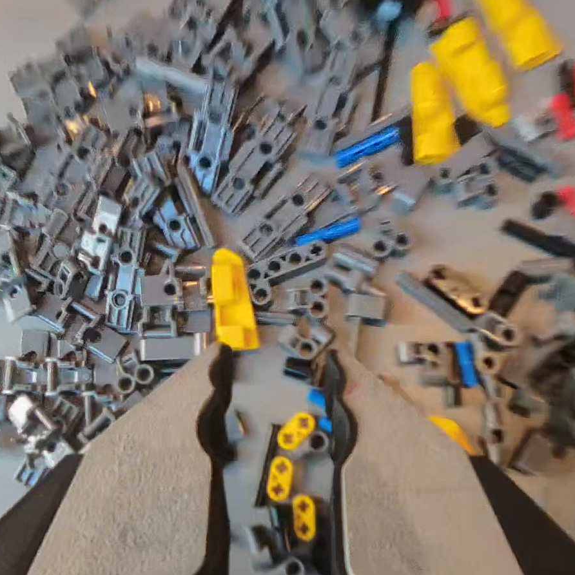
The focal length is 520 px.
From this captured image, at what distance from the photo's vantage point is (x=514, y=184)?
0.20 m

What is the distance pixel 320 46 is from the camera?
0.719 ft

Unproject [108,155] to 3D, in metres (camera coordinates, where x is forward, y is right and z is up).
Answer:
(0.210, -0.068, 0.045)

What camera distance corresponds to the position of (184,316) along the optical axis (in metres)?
0.20

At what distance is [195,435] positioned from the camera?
0.09 meters

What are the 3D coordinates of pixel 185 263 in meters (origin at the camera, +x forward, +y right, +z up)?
(0.205, -0.039, 0.006)

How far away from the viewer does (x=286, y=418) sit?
187mm

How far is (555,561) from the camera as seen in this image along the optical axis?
0.07m

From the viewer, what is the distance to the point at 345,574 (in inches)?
2.57

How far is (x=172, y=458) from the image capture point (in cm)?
8.8

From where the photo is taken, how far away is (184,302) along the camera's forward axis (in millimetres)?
196
